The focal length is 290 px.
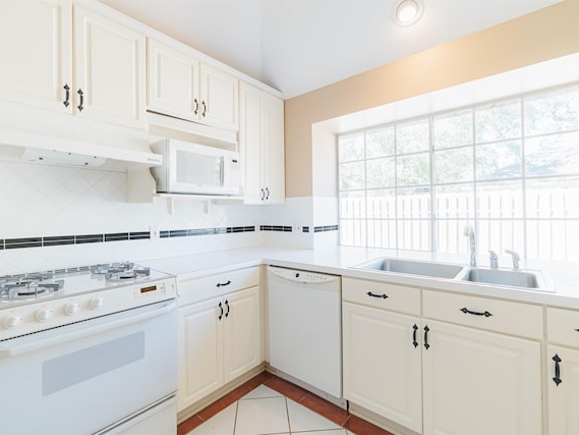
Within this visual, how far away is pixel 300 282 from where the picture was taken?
76.1 inches

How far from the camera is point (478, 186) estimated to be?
7.04 feet

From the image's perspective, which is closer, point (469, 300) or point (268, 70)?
point (469, 300)

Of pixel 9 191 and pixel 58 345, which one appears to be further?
pixel 9 191

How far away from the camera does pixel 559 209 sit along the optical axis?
1.89m

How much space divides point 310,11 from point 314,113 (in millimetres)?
740

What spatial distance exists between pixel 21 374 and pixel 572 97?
3.15m

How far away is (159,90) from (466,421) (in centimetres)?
246

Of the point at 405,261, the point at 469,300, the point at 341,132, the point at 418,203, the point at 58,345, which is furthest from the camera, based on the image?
the point at 341,132

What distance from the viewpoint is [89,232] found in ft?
5.82

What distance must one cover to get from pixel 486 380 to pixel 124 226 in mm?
2212

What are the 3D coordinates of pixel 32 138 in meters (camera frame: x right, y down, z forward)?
(-1.11, -0.34, 1.21)

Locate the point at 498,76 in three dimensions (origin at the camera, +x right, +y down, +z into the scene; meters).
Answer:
(1.22, -0.83, 1.74)

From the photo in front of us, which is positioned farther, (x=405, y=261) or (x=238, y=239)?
(x=238, y=239)

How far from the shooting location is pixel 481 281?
1727mm

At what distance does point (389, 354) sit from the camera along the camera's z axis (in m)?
1.61

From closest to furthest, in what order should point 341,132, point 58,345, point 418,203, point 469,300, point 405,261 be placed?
point 58,345
point 469,300
point 405,261
point 418,203
point 341,132

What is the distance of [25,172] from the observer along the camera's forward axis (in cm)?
155

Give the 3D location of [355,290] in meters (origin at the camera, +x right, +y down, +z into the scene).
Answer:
(0.39, 0.43, 1.72)

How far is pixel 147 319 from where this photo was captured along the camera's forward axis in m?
1.42

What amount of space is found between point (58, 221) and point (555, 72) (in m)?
3.00

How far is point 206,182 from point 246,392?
58.5 inches

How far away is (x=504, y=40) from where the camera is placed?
169 centimetres
